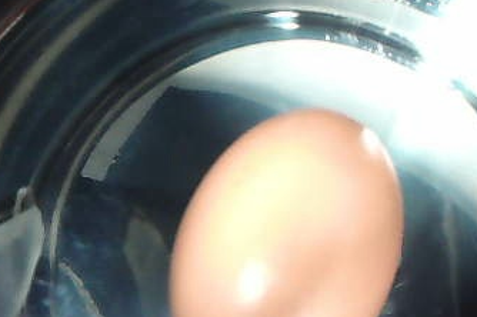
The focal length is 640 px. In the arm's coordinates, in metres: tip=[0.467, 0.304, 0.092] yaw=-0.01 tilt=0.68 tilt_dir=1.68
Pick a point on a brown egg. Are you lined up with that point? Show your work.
Brown egg: at (289, 246)
Spot straight below the gripper: (266, 208)
Error right in the image: about 0.005 m
Error up in the image: about -0.008 m
Image right, in the arm's axes = (cos(yaw), sin(yaw)) = (cos(-0.01), sin(-0.01)) = (1.000, -0.010)
Image up, in the arm's axes = (-sin(yaw), cos(yaw)) = (0.010, 1.000)
Move = error right * image right + error up * image up = 0.005 * (1.000, -0.010) + (-0.008) * (0.010, 1.000) = (0.005, -0.008) m
New position = tip + move = (0.467, 0.304) + (0.005, -0.008) = (0.472, 0.296) m
Length of the move = sqrt(0.005^2 + (-0.008)^2) = 0.009 m
Lined up (within 0.02 m)? 0.009 < 0.02, so yes
